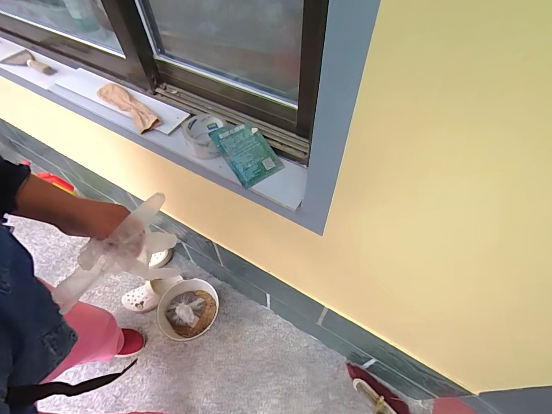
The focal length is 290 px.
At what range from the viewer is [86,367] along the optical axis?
1082 millimetres

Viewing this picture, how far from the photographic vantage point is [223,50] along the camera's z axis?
2.731ft

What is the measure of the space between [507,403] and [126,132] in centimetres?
130.2

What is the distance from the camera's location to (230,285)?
1.237 m

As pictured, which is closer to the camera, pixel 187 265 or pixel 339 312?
pixel 339 312

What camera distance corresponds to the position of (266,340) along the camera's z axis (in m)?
1.119

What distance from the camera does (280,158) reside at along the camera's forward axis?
23.77 inches

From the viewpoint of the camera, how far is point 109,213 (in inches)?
17.78

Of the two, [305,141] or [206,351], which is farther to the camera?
[206,351]

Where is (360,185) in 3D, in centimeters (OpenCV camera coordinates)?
(18.9, -4.7, 64.6)

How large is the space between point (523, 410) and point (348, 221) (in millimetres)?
780

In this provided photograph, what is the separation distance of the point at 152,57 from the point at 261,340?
100.1cm

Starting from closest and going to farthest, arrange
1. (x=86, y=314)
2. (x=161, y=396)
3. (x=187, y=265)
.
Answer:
(x=86, y=314) < (x=161, y=396) < (x=187, y=265)

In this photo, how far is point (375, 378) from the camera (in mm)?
1036

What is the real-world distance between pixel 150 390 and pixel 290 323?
555mm

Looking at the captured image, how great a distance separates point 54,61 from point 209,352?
1.078 meters

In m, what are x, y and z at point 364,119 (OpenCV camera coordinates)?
(0.158, -0.156, 0.516)

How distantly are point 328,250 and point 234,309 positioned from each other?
23.59 inches

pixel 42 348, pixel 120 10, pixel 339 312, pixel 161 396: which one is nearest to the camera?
pixel 42 348

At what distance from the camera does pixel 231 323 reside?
1.155 m

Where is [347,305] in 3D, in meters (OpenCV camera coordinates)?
(0.196, 0.269, 0.789)

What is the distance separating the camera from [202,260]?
47.83 inches
